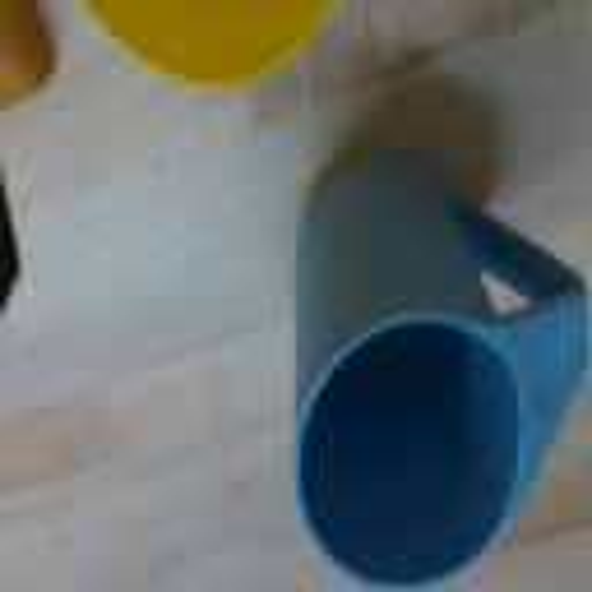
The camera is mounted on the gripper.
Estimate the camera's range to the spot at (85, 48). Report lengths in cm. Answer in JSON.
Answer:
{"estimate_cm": 23}
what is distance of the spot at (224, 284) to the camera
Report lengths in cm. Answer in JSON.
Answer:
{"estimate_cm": 26}
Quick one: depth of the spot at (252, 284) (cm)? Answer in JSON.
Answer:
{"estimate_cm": 26}
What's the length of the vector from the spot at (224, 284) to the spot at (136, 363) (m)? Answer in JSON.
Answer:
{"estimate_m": 0.05}
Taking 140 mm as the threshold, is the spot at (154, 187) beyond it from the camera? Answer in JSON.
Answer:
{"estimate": true}
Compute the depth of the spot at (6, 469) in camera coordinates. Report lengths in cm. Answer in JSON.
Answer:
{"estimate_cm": 30}
